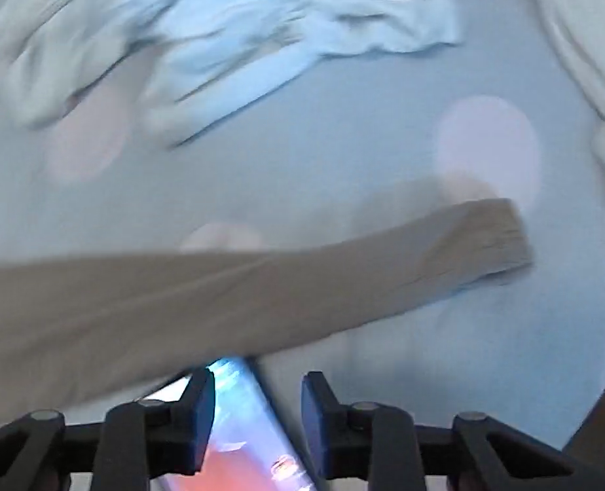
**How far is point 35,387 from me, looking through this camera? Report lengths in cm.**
25.1 cm

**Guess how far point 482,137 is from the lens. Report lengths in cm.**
27.2 cm

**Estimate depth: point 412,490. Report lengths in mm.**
67 mm

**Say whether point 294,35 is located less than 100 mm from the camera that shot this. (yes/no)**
no

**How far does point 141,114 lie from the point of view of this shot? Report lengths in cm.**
30.8 cm

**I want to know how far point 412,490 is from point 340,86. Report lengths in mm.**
265 mm

